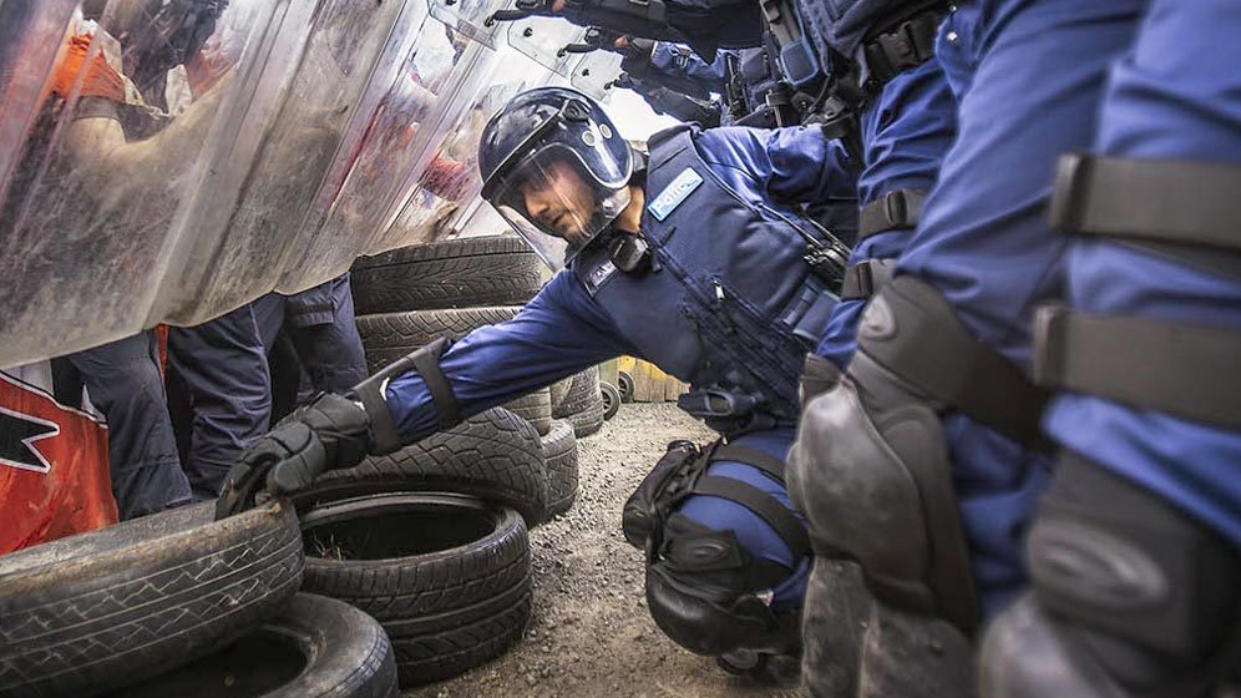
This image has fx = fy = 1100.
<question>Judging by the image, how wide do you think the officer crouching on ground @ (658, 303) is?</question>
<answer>0.9 m</answer>
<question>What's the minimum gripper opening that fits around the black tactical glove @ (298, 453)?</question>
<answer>0.1 m</answer>
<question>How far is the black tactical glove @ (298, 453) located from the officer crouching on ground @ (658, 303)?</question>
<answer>0.6 m</answer>
